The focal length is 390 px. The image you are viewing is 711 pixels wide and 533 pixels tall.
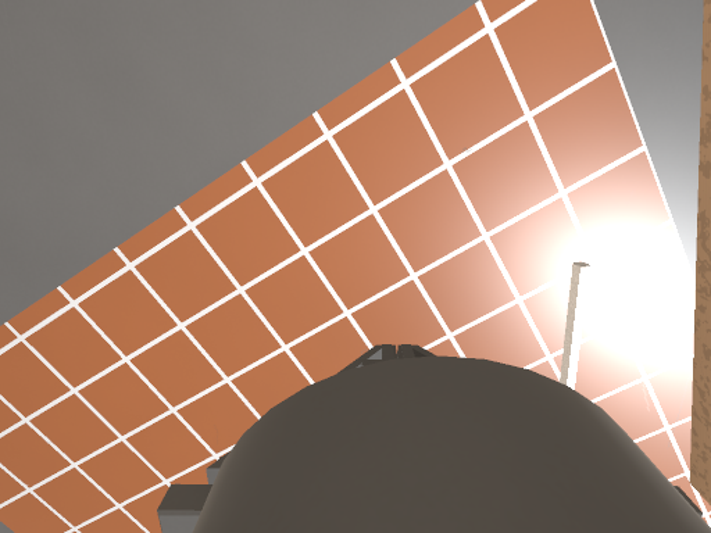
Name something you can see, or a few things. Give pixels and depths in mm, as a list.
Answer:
- hex key (574,322): 119 mm

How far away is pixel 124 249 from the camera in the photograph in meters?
0.118

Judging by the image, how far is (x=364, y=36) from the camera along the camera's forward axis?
9.9 centimetres

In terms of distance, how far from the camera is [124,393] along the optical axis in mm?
135

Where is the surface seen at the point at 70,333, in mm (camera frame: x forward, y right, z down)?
(128, -93, 22)

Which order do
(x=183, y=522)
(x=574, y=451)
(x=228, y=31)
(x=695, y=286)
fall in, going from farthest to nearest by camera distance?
(x=695, y=286), (x=228, y=31), (x=183, y=522), (x=574, y=451)

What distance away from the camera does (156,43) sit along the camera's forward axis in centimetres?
10.0

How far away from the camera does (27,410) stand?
0.138 m

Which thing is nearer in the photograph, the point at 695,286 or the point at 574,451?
the point at 574,451

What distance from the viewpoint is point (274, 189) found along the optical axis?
11.2 cm

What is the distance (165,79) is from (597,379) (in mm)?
159

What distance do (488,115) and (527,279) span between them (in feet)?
0.163

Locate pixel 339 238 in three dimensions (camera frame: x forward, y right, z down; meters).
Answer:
(0.116, -0.005, -0.008)

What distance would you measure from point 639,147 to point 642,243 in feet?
0.092

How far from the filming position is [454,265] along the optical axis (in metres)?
0.118

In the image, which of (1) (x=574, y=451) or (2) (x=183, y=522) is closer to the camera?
(1) (x=574, y=451)

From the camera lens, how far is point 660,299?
12.1cm

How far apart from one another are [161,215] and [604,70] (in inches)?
4.98
